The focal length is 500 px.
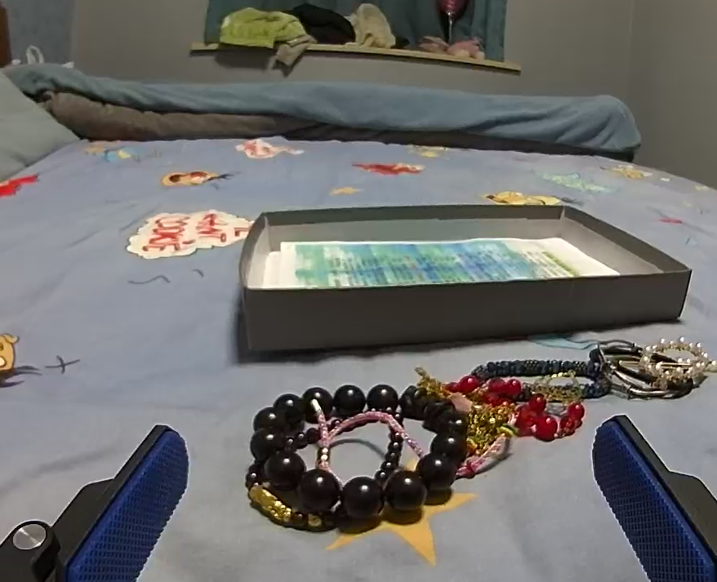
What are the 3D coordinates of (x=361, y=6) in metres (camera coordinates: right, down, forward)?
(-0.005, -1.611, 2.535)

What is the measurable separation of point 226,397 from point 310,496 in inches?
3.50

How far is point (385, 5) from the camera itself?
267.5 centimetres

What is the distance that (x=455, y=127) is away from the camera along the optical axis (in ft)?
4.073

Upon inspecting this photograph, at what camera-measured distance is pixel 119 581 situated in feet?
0.234

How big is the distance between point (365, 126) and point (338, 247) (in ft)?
2.907

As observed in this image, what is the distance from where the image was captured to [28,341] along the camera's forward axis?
0.858 feet

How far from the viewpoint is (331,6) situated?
103.49 inches

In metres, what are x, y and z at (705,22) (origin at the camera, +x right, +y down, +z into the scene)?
(1.547, -1.227, 1.633)

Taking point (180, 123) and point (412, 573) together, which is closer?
point (412, 573)

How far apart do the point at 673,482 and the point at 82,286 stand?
377 mm

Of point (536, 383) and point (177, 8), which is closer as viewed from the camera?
point (536, 383)

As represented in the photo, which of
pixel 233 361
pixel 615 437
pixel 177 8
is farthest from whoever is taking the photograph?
pixel 177 8

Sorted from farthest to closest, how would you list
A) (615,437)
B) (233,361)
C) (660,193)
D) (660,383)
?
(660,193), (233,361), (660,383), (615,437)

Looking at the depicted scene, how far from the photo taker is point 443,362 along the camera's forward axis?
0.261 metres

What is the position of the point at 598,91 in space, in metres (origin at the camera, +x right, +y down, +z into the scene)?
(1.293, -1.089, 2.357)

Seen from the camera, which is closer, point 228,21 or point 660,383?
point 660,383

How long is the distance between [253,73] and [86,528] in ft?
8.070

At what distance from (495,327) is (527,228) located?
21.6 cm

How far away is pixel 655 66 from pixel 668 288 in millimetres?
2467

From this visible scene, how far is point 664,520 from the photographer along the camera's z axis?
7.0 cm

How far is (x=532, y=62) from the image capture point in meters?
2.294

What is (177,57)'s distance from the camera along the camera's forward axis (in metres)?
2.149
